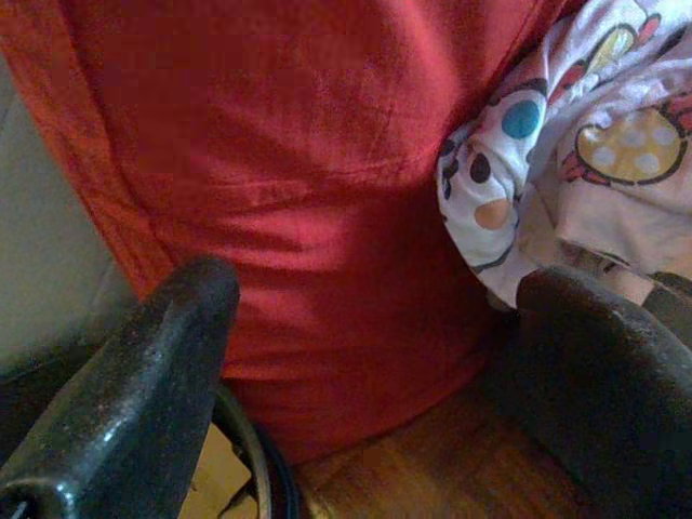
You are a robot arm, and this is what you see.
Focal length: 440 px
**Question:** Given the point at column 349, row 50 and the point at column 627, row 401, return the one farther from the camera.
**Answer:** The point at column 349, row 50

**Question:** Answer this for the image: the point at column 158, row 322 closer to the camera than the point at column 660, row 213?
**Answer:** Yes

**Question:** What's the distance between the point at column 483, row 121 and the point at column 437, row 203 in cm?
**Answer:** 5.5 centimeters

